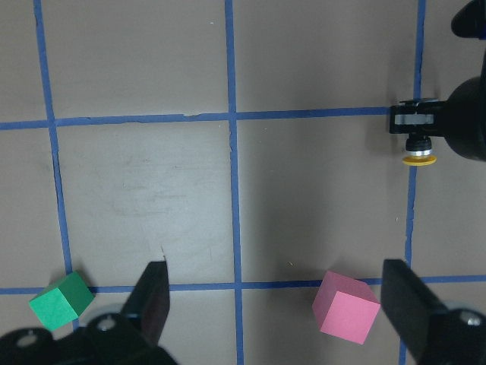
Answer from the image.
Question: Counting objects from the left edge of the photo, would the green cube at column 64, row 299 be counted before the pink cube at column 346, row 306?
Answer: Yes

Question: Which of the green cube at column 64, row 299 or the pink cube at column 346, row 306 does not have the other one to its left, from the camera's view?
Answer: The green cube

